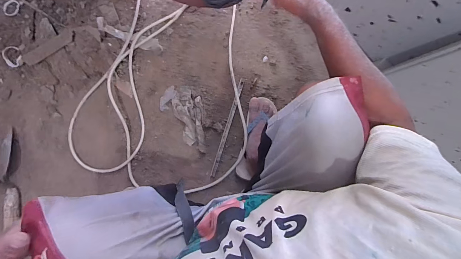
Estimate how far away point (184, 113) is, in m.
0.743
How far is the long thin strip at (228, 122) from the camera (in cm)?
78.8
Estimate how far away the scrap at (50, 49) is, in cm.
71.7
